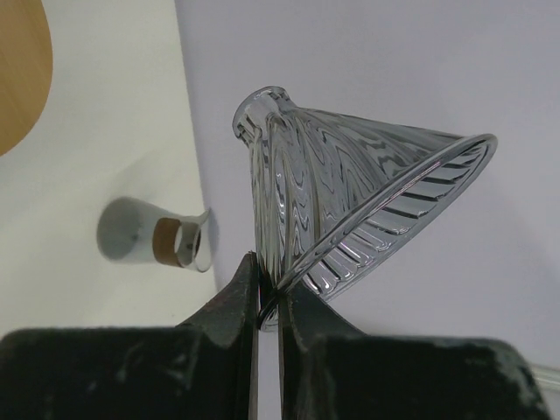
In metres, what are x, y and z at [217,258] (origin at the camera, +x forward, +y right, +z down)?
(0.779, -0.142, 0.103)

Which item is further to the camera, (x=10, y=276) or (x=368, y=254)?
(x=10, y=276)

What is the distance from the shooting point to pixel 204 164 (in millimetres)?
654

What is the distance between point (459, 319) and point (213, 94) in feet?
2.073

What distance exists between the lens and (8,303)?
320 millimetres

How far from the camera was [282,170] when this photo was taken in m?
0.123

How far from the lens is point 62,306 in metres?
0.381

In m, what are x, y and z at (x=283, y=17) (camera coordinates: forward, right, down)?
(0.487, 0.005, -0.279)

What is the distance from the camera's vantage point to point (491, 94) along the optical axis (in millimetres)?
459

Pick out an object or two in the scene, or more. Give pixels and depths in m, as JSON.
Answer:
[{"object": "dripper", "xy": [350, 201], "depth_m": 0.108}]

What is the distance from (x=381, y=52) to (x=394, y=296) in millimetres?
456

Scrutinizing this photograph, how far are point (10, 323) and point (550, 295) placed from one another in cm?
76.9

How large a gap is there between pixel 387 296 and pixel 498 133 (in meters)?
0.369

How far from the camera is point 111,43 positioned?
1.314 ft

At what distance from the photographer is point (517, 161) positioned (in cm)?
48.7

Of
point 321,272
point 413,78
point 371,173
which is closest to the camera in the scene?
point 371,173

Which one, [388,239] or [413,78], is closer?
[388,239]

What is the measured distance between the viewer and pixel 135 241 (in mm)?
494
